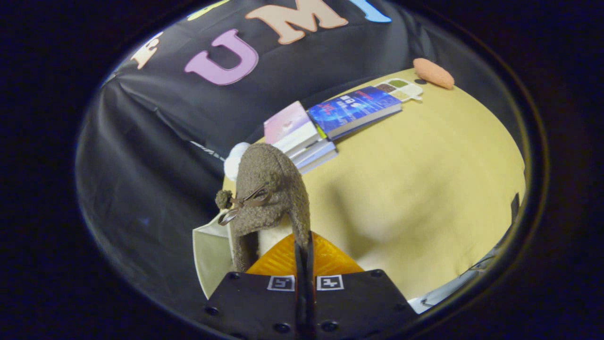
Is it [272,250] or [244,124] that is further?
[244,124]

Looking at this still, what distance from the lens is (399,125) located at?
381mm

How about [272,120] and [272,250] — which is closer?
[272,250]

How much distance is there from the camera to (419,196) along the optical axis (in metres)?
0.273

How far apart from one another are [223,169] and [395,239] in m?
0.970

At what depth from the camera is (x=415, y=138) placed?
339 millimetres

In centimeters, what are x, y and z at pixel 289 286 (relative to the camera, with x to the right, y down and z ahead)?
(-0.9, 6.4, 5.9)

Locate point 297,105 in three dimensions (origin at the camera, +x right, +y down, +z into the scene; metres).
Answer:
(-0.032, -0.303, 0.523)

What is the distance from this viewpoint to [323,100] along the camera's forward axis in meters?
0.740

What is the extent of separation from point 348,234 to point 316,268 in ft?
0.854

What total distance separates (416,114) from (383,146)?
0.193 metres

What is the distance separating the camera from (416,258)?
20.9cm

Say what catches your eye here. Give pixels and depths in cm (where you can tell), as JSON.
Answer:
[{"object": "counter", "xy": [424, 189], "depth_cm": 27.3}, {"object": "storage box", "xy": [212, 250], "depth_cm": 33.9}, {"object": "brown fuzzy shoe", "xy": [271, 189]}]

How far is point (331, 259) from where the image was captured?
93mm

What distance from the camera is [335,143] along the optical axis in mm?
470

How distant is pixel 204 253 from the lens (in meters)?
0.307

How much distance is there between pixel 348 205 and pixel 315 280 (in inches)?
11.97

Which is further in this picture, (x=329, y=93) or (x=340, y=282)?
(x=329, y=93)
